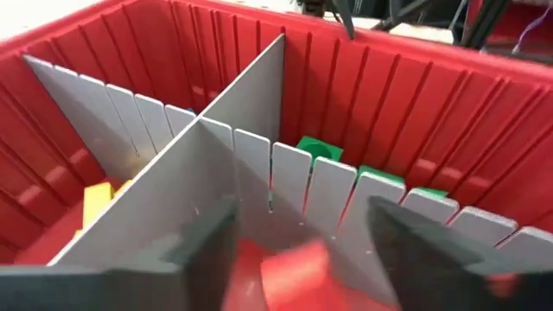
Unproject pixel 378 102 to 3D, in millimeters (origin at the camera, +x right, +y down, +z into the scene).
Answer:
(113, -64, 320)

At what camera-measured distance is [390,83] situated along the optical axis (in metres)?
0.301

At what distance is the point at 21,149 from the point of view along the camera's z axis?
0.288 meters

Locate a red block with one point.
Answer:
[289,268]

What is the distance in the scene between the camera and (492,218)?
16.5 cm

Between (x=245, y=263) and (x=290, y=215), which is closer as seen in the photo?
(x=290, y=215)

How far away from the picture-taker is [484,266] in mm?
56

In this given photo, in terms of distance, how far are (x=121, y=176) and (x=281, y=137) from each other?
0.225m

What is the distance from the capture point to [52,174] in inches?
12.61

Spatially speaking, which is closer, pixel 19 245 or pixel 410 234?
pixel 410 234

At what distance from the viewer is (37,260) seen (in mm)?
308

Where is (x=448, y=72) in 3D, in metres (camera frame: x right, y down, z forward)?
(0.165, -0.084, 0.270)

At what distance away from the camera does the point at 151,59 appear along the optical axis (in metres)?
0.392

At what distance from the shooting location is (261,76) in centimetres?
29.2

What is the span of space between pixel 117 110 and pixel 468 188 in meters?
0.395

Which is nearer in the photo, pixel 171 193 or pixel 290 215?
pixel 171 193

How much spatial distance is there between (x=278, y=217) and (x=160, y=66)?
288mm

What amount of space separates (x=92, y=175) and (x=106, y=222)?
0.826 feet
